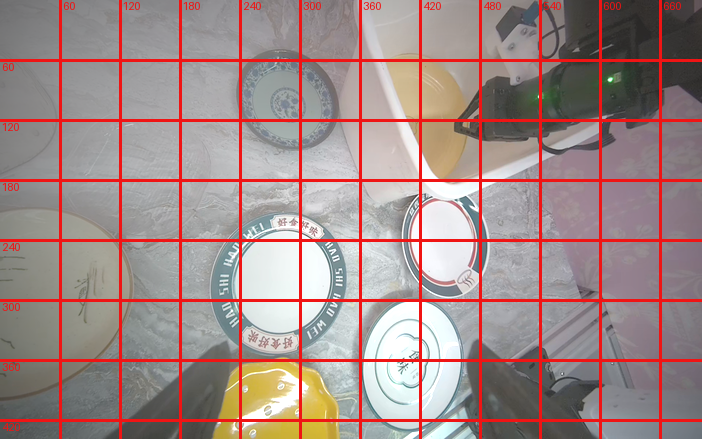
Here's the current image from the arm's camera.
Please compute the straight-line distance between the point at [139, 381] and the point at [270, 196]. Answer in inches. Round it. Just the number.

10

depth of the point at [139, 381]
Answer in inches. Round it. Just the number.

12

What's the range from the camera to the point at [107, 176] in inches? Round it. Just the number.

12

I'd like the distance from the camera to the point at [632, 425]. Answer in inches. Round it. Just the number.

10

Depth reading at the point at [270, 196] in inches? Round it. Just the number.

14

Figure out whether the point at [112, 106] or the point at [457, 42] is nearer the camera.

point at [112, 106]

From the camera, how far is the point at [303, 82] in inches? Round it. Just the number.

16

